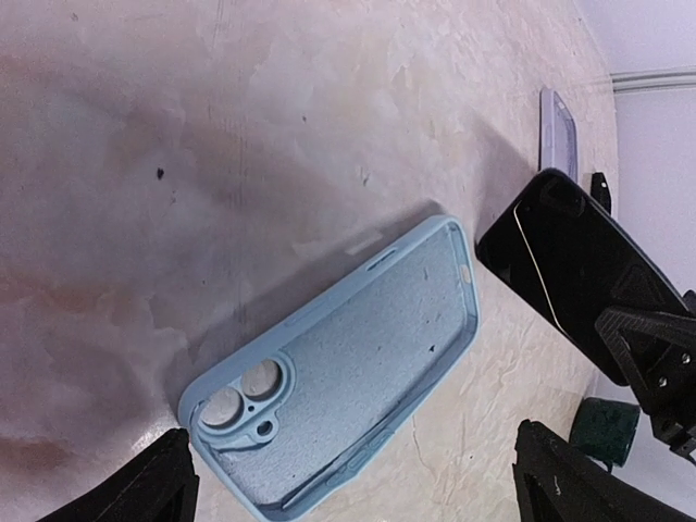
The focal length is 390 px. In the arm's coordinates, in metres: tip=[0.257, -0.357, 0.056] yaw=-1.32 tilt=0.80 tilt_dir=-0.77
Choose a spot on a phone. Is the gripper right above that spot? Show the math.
Phone: pixel (555, 247)
Where the gripper would land: (266, 399)
Gap right in the image ≈ 0.149 m
Gap up in the image ≈ 0.049 m
Image right, in the arm's axes = (cos(yaw), sin(yaw)) = (cos(-1.32), sin(-1.32)) = (0.248, -0.969)
Image up, in the arm's axes = (-sin(yaw), cos(yaw)) = (0.969, 0.248)
Move = gap right × image right + gap up × image up = 0.149 × (0.248, -0.969) + 0.049 × (0.969, 0.248) = (0.084, -0.132) m
Goal = tip + move = (0.257, -0.357) + (0.084, -0.132) = (0.341, -0.489) m
Length of the move = √(0.084² + (-0.132)²) = 0.156 m
Lined up (within 0.02 m)? 0.156 ≥ 0.02, so no
